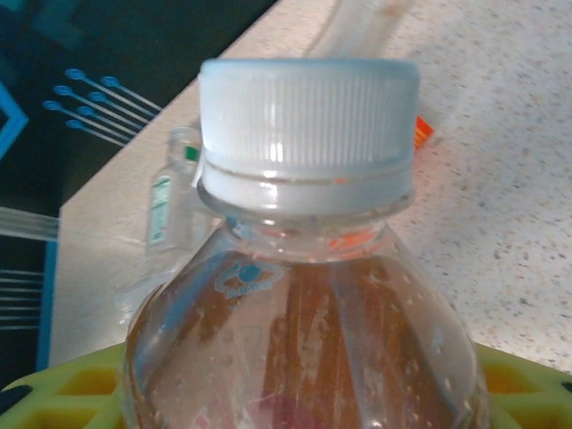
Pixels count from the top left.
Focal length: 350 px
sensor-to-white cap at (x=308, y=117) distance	0.06 meters.
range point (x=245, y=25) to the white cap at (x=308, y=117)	0.47 meters.
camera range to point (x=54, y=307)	0.64 meters.
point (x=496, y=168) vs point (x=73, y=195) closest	Point (x=496, y=168).
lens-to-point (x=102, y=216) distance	0.60 meters.
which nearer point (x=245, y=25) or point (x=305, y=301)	Point (x=305, y=301).
